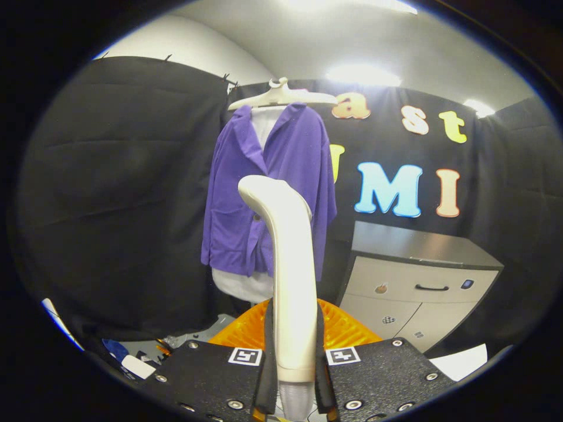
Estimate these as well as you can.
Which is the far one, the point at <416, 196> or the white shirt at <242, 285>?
the point at <416, 196>
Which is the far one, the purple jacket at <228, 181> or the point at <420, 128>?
the point at <420, 128>
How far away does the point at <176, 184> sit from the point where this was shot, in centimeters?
100.9 cm
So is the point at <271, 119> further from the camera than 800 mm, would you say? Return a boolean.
false
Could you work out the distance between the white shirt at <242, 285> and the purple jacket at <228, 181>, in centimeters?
36.5 cm
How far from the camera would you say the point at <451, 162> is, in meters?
0.743 m
